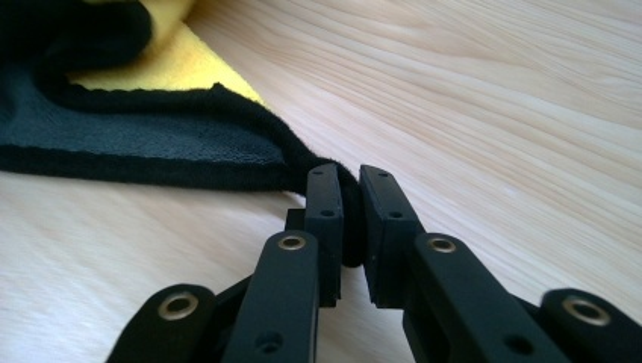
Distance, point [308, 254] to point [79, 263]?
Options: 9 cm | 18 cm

9 cm

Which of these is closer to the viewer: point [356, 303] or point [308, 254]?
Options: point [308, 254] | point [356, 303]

point [308, 254]

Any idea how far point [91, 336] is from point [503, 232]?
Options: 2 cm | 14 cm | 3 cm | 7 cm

14 cm

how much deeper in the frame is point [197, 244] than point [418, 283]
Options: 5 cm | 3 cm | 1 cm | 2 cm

5 cm

